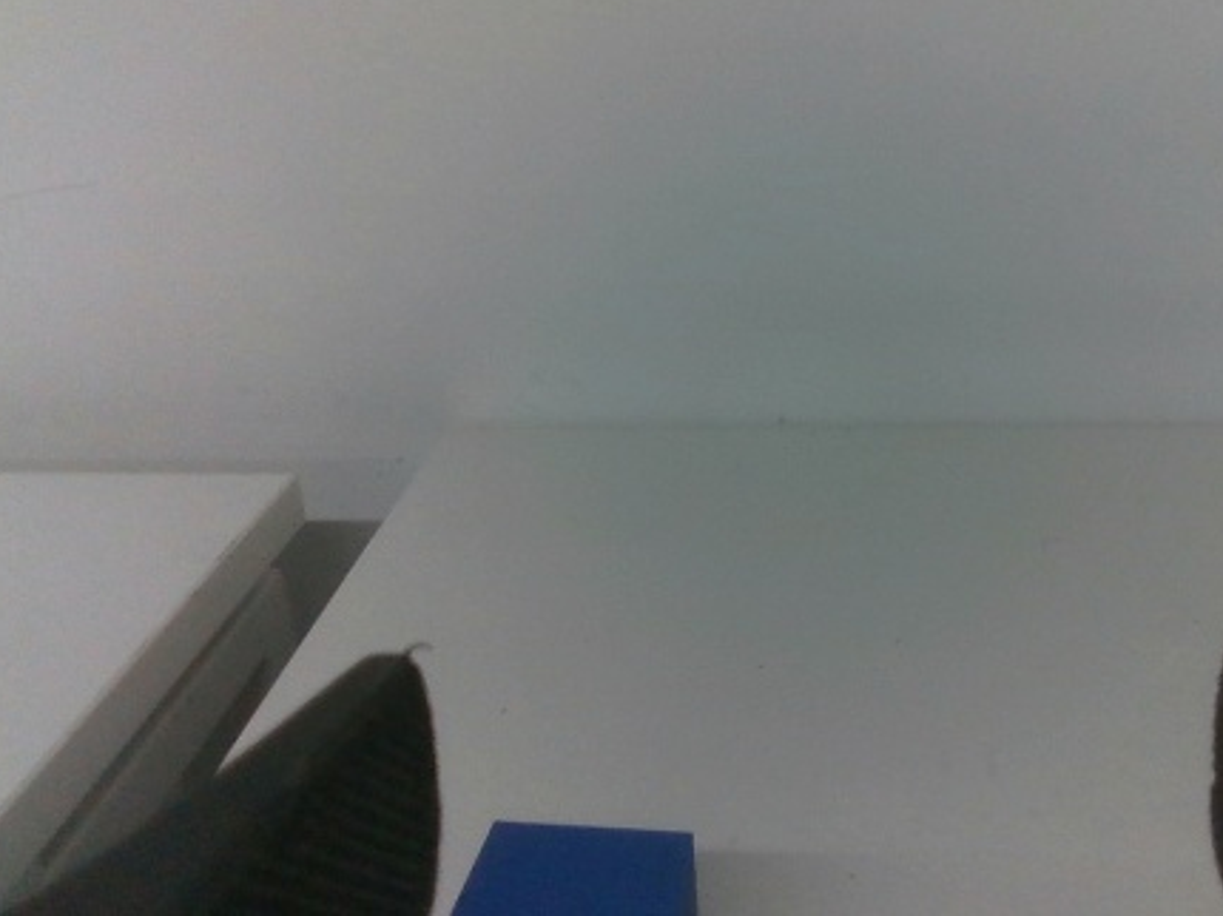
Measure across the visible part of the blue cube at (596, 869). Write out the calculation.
True size ≈ 5.3 cm
Endpoints: (473, 869), (695, 869)
Apparent size = 695 - 473 = 222 px
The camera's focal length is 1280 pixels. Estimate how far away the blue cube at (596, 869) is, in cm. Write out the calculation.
Depth = focal length * true size / apparent size = 1280 * 5.3 / 222 = 30.6 cm
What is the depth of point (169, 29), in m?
0.592
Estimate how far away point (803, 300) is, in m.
0.633
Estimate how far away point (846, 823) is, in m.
0.393
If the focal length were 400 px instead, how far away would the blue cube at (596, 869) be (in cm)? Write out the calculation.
Depth = focal length * true size / apparent size = 400 * 5.3 / 222 = 9.5 cm
